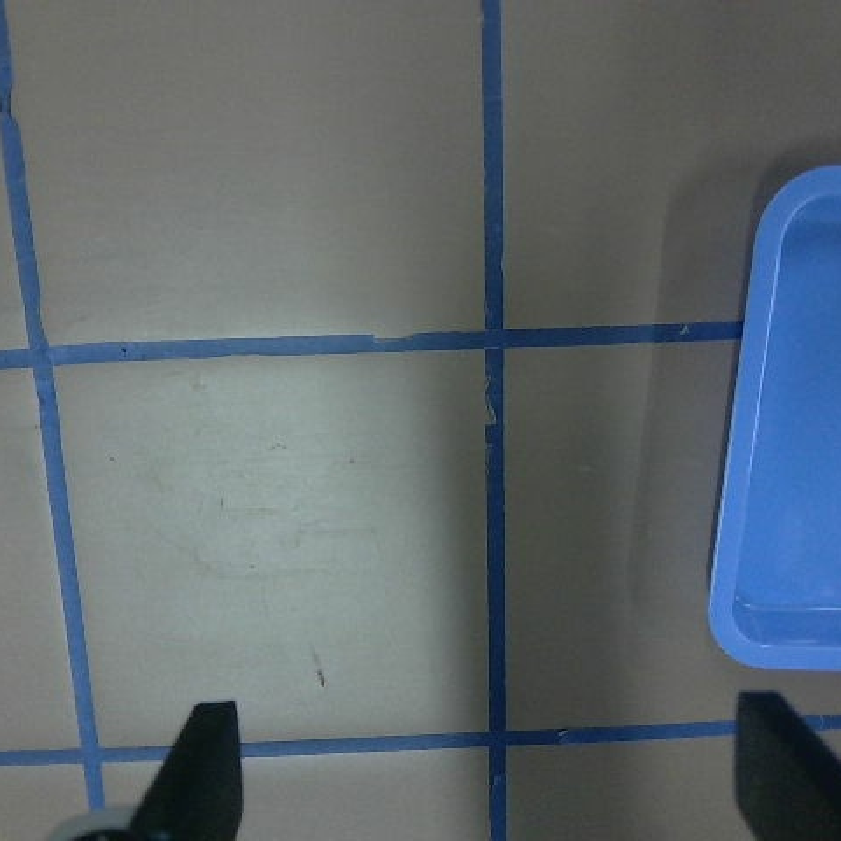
Q: Quick check: fingertips to the tray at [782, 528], along the approach axis, how far?
A: 29.9 cm.
Q: If you want to line up with the tray, is it a left or a right move?
A: Right.
